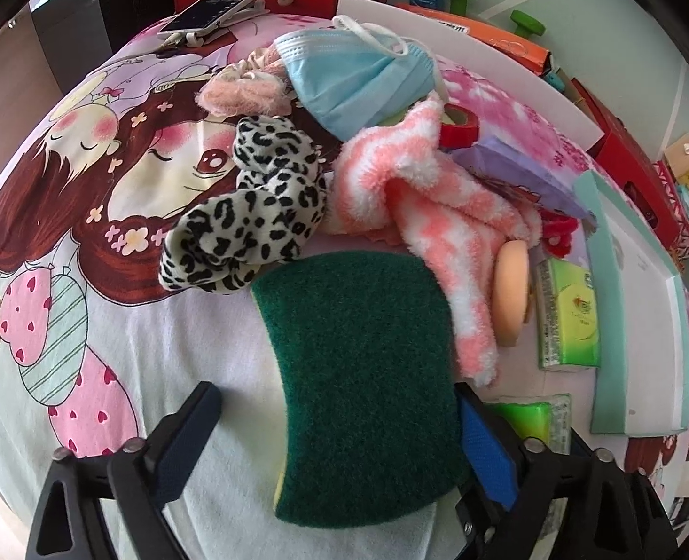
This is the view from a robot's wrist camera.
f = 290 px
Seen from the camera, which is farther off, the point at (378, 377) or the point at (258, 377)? point at (258, 377)
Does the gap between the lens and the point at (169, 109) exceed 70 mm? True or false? true
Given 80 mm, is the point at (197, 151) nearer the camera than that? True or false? false
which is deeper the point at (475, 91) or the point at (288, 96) point at (475, 91)
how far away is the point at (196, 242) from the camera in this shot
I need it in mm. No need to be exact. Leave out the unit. 72
